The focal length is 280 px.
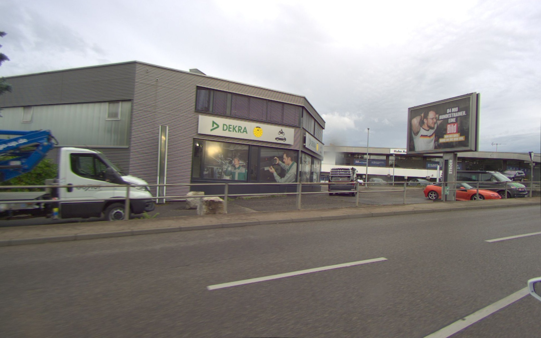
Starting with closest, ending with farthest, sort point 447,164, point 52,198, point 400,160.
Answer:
1. point 52,198
2. point 447,164
3. point 400,160

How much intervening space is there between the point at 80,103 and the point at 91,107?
944mm

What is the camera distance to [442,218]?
8663mm

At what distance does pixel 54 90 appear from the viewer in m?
16.6

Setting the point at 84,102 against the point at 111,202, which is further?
the point at 84,102

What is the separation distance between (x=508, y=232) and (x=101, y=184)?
10664 mm

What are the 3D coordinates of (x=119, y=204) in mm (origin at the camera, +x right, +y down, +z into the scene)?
(-4412, 920, 8018)

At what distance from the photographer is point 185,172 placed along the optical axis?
50.9 feet

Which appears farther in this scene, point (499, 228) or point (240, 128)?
point (240, 128)

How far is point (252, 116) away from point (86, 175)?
10830mm

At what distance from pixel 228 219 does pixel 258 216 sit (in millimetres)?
902

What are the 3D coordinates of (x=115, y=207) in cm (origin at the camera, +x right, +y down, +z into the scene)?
(-453, 101, 801)

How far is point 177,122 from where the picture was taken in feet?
50.0

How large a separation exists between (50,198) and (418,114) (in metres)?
17.7

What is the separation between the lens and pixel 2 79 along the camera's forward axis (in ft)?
41.5

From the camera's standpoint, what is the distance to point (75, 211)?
7519 millimetres

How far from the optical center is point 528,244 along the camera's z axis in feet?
19.0

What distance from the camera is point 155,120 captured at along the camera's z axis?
14748 millimetres

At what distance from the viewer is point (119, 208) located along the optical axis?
8.13 m

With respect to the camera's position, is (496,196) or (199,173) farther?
(199,173)

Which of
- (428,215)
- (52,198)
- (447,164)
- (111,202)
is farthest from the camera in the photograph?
(447,164)

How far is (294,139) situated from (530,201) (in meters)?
12.6

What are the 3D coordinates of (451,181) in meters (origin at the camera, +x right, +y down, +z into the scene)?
(9.65, 0.54, 14.93)
